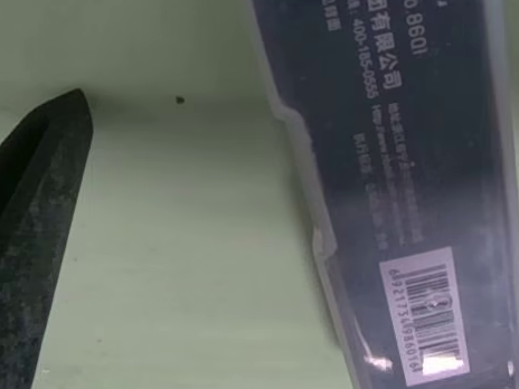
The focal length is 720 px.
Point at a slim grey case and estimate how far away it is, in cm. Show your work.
Location: (390, 107)
Endpoints: (270, 86), (506, 61)
Span in pixels = sqrt((506 - 270)^2 + (86 - 61)^2) = 237 px
True span: about 3.5 cm
Depth = focal length * true span / span in pixels = 720 * 3.5 / 237 = 10.6 cm
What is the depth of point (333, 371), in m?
0.162
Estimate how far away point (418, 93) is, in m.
0.109
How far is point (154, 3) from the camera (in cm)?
11.6
